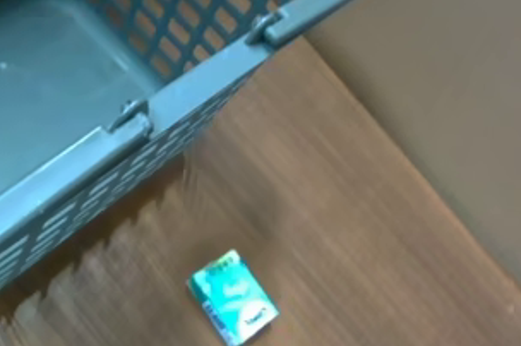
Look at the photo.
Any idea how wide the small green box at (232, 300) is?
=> 0.055 m
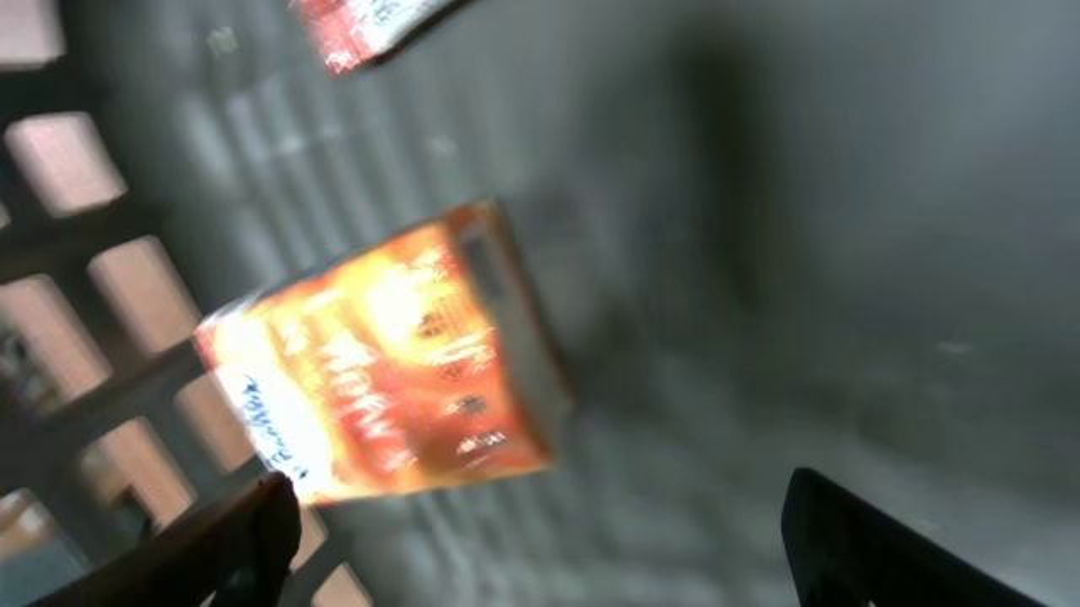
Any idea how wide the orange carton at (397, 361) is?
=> 0.051 m
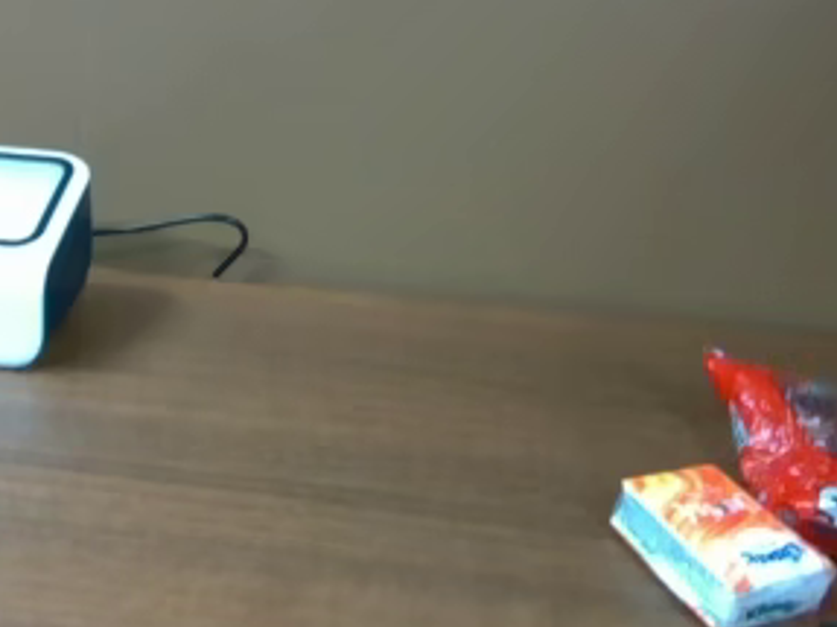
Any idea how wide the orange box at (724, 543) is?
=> 0.051 m
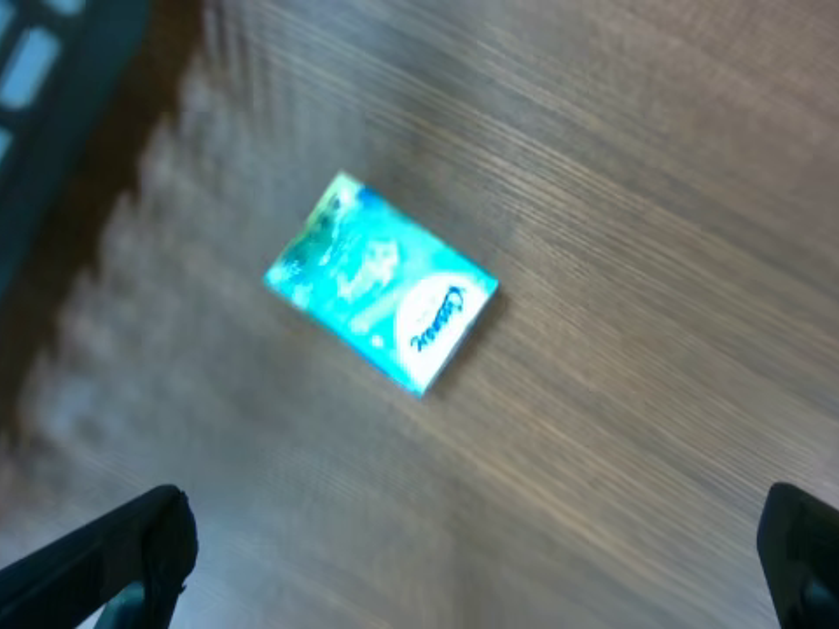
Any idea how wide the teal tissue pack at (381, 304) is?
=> 0.050 m
